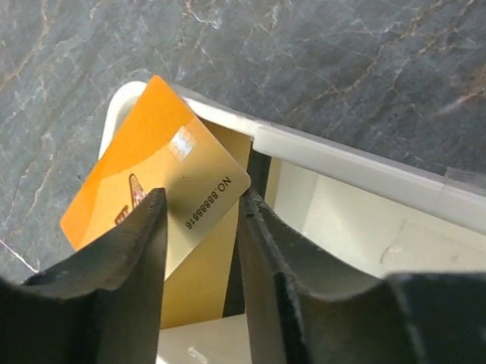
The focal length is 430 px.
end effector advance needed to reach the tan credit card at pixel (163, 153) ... 1.0 cm
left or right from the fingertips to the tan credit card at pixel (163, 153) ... left
